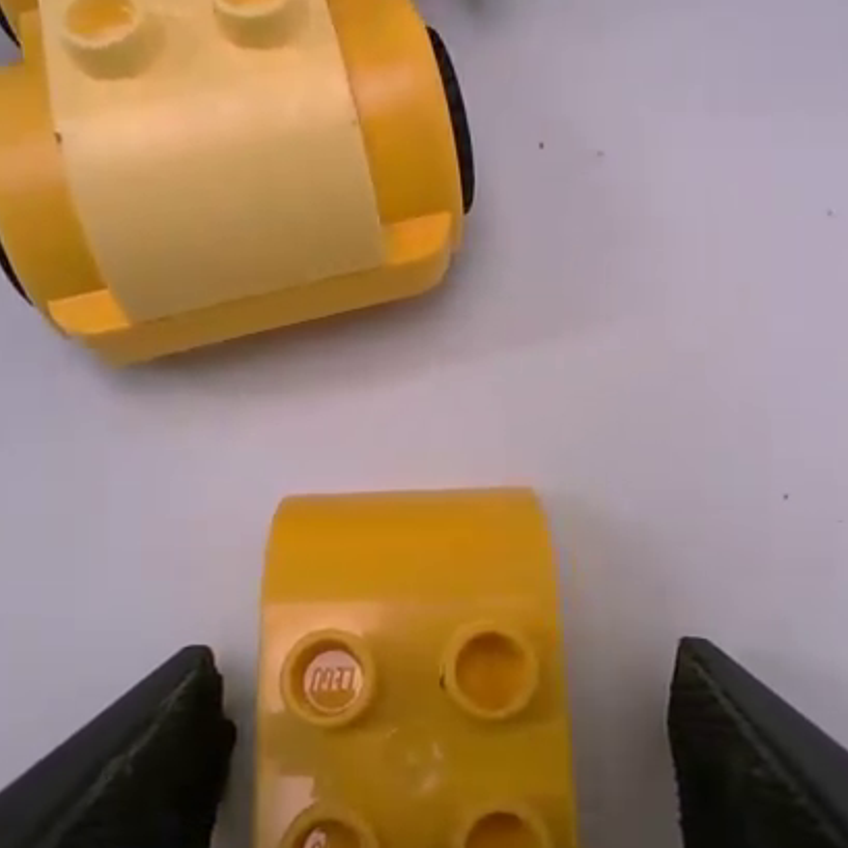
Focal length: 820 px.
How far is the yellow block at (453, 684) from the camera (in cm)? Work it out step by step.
Real size ≈ 3.0 cm
Edge pixels: (258, 684), (564, 684)
Size in the image = 564 - 258 = 306 px
Distance = focal length * real size / size in the image = 820 * 3.0 / 306 = 8.0 cm
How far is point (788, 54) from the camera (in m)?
0.138
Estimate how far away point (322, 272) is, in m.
0.099
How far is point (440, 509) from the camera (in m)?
0.092
